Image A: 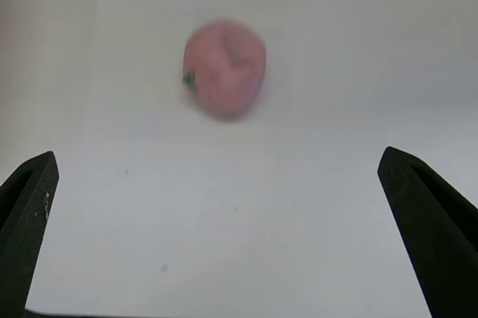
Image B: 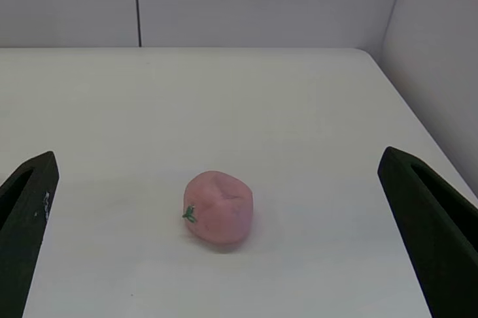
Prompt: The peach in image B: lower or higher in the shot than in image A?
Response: lower

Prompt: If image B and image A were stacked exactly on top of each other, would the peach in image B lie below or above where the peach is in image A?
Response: below

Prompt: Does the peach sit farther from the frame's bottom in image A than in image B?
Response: yes

